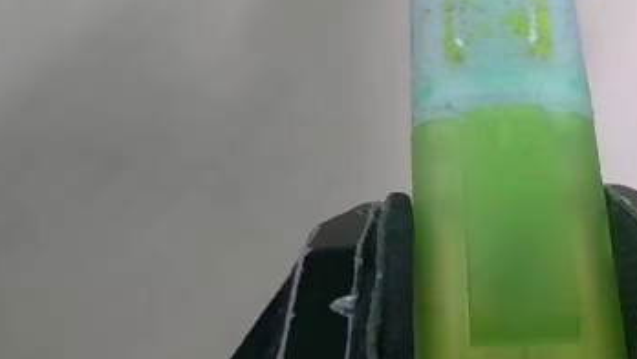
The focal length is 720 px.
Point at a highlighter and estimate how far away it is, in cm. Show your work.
Pixel: (500, 88)
Opposite edges: (412, 84), (586, 78)
Size in the image = √((586 − 412)² + (84 − 78)²) = 174 px
Physical size ≈ 2.3 cm
Distance from the camera = focal length × physical size / size in the image = 720 × 2.3 / 174 = 9.5 cm
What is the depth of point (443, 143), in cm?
9.2
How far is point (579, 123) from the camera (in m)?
0.093
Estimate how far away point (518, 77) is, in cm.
9.5
